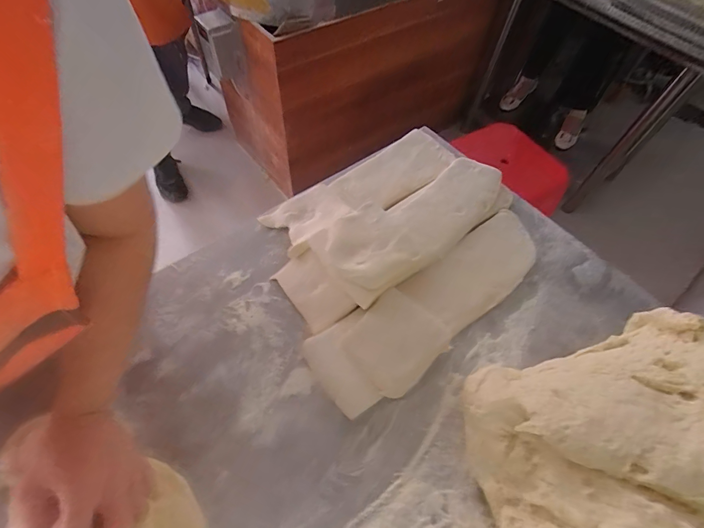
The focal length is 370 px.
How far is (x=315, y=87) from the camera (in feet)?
4.072

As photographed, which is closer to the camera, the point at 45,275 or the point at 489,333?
the point at 45,275

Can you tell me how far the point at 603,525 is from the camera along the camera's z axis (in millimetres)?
307

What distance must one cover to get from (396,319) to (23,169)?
1.259 ft

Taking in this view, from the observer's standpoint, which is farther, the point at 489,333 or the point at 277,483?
the point at 489,333

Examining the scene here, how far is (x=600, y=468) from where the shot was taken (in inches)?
13.02

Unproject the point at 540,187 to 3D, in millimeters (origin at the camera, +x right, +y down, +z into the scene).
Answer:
(546, -221, 1064)

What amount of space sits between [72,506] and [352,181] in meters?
0.531

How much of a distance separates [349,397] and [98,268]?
0.302m

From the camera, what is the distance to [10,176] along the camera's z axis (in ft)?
0.587

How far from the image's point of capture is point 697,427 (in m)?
0.332

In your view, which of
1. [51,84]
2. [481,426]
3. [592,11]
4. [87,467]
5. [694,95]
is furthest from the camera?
[694,95]

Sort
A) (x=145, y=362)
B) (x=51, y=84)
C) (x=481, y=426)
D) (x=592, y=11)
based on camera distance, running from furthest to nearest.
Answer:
(x=592, y=11), (x=145, y=362), (x=481, y=426), (x=51, y=84)

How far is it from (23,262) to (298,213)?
390 millimetres

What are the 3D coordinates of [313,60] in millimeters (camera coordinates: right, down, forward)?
(-126, -657, 1189)

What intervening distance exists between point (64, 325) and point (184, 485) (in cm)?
21.9

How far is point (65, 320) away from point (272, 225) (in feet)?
1.061

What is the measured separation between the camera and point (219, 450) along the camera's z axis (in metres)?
0.425

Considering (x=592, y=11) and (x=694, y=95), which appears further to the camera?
(x=694, y=95)

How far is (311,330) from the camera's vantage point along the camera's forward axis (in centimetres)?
50.0

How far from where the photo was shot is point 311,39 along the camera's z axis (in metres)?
1.153

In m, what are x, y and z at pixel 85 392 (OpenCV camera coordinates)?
(-0.268, 0.129, 0.370)

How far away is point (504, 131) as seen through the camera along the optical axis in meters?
1.071
